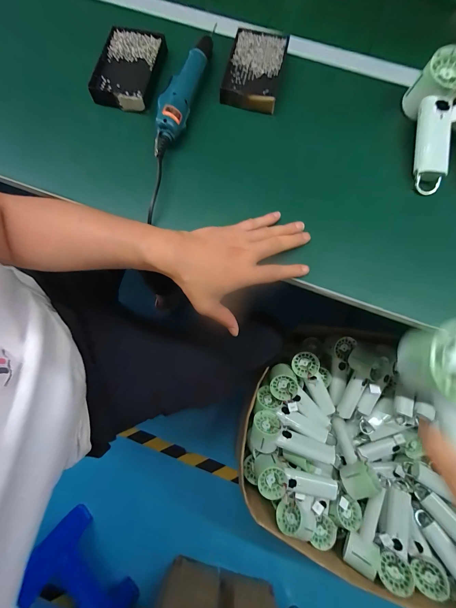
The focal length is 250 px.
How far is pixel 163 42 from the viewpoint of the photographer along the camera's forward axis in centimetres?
41.4

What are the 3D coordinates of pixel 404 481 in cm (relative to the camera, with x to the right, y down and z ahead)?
(44.3, 44.6, 61.9)

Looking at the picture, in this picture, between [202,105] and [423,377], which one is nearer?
[423,377]

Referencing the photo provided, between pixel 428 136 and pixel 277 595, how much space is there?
1413mm

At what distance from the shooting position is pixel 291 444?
52.8cm

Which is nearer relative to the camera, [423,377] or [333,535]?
[423,377]

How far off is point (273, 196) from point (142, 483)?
1.05 meters

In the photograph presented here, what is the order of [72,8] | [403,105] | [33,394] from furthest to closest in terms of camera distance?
1. [72,8]
2. [403,105]
3. [33,394]

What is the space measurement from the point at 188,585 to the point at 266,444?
69.6 centimetres

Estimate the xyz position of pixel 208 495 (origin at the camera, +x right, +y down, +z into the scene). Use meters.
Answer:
(-0.075, 0.725, 0.935)

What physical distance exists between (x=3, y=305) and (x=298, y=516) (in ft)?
2.19

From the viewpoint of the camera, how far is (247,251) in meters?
0.31

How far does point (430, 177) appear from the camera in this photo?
367mm

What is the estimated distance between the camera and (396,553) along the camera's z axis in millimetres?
529

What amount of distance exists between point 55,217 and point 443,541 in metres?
0.97

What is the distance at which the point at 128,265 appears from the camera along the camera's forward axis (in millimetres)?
320

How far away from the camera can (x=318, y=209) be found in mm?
537

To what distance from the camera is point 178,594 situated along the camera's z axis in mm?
769

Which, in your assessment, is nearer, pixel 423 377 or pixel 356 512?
pixel 423 377

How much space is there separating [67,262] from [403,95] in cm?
59.7

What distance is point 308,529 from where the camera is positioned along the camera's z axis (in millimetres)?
526

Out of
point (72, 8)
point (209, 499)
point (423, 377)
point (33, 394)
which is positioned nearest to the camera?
point (423, 377)

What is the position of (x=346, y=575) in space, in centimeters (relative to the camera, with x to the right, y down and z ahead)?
(25.3, 57.8, 52.6)
